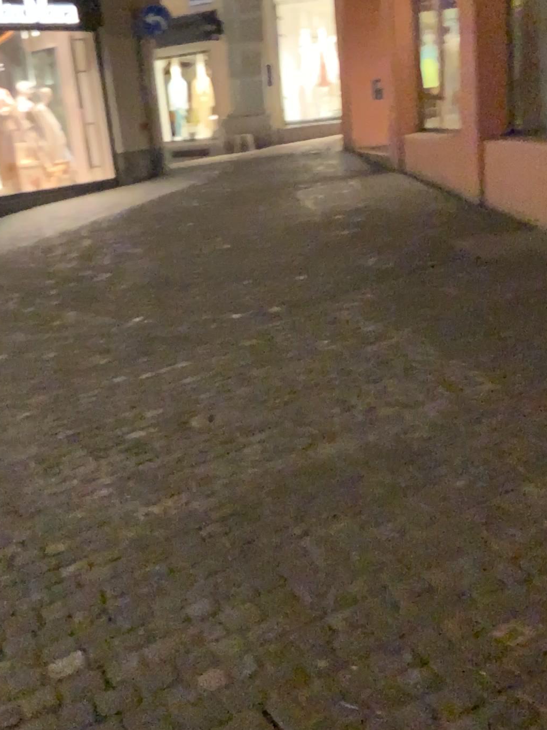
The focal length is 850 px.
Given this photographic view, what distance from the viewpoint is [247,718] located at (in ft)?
6.50

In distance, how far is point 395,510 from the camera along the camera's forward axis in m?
2.78

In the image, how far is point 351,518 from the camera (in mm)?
2782

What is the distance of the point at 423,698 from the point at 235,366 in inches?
107

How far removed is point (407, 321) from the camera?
15.5 feet

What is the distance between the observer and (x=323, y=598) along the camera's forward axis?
238 cm

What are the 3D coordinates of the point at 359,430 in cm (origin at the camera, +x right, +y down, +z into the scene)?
(35, 26, 345)

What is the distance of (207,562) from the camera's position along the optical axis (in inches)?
105

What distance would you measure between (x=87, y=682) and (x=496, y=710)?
101 centimetres

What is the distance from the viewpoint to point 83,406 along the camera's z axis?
4.36 metres

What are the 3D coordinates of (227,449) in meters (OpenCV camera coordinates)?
(-0.19, 0.35, 3.49)

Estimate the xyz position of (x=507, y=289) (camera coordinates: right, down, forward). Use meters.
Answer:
(1.37, -0.44, 4.99)

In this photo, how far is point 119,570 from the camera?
2.72 metres

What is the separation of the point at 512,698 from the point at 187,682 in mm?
772

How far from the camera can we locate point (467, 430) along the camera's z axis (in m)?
3.28
